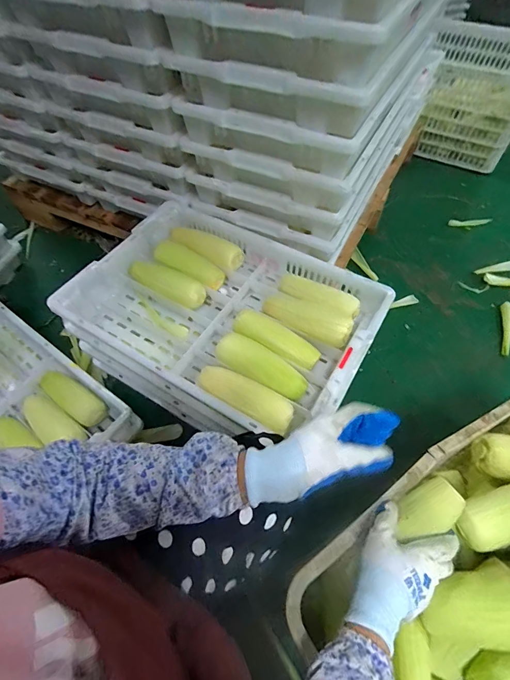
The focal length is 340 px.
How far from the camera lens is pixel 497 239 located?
1244mm

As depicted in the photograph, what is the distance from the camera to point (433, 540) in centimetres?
41.4

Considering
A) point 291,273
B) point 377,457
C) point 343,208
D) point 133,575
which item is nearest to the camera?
point 377,457

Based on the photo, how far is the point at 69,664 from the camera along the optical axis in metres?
0.216

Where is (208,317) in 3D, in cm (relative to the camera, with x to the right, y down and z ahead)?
(-10.6, -5.1, 77.4)

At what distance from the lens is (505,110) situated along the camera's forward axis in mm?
1294

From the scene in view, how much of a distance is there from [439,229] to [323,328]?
95.5 cm

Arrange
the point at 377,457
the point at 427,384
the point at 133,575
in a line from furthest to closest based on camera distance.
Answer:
the point at 427,384
the point at 133,575
the point at 377,457

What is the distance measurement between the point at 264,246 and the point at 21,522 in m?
0.719

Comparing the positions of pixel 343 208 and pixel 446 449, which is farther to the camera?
pixel 343 208

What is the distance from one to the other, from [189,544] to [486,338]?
0.995 m

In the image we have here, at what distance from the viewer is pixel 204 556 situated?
0.381 meters

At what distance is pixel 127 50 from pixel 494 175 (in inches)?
61.33

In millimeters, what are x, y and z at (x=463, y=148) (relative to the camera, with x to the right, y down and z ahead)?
(890, -818, 1461)

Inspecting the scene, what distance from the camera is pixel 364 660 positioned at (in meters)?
0.321

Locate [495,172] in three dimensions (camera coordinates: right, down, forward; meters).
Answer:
(1.055, -0.736, 1.501)

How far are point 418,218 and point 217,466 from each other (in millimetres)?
1338

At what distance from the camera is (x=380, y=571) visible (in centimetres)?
38.6

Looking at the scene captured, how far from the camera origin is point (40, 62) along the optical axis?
0.695m

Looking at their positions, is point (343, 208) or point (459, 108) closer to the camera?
point (343, 208)

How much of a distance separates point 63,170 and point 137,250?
0.458 meters

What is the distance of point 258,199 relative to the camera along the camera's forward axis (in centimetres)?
81.3
